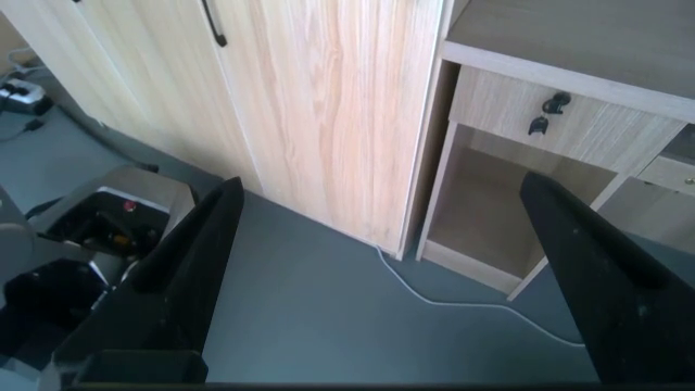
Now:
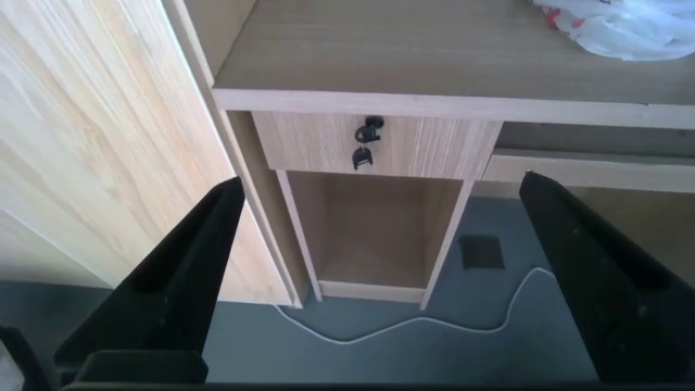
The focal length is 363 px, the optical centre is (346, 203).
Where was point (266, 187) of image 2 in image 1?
[433, 136]
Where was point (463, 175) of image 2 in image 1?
[619, 168]
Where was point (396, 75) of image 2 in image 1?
[598, 63]
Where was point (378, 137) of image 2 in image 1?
[561, 112]
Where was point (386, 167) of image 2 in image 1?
[551, 142]
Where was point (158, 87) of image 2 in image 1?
[406, 29]
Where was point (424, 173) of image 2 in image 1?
[583, 156]
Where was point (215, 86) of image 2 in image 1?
[447, 38]
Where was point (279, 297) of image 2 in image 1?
[391, 240]
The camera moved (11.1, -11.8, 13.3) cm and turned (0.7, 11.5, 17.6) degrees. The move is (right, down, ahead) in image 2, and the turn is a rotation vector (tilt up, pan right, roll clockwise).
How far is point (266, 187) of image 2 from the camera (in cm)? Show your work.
In image 1: (433, 136)
Lens distortion: small
Without the rotation = (433, 136) rotated by (-0.7, -11.5, -17.6) degrees = (337, 130)
Disparity in x = 337 − 266 = 71 px
Pixels from centre = 337 − 346 = -9 px
Depth = (focal length × move right − pixels from centre × move ahead) / disparity = (363 × 11.1 − (-9) × 13.3) / 71 = (4029.3 − (-119.7)) / 71 = 4149 / 71 = 58.4 cm
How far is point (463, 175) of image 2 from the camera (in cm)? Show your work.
In image 1: (619, 168)
Lens distortion: small
Without the rotation = (619, 168) rotated by (-0.7, -11.5, -17.6) degrees = (500, 115)
Disparity in y = 115 − 175 = -60 px
Pixels from centre = 115 − 203 = -88 px
Depth = (focal length × move down − pixels from centre × move ahead) / disparity = (363 × (-11.8) − (-88) × 13.3) / (-60) = (-4283.4 − (-1170.4)) / (-60) = -3113 / (-60) = 51.9 cm
